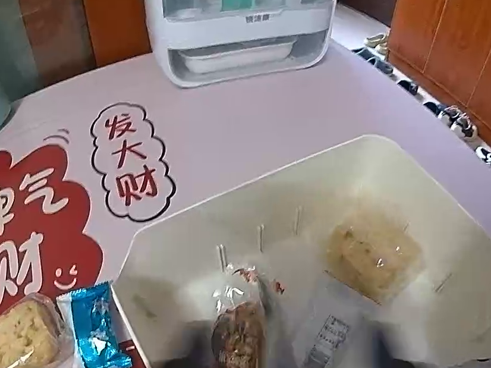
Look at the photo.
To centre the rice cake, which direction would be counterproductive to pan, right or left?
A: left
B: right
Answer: A
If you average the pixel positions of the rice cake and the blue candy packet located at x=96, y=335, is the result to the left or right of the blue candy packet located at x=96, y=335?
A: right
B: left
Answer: A
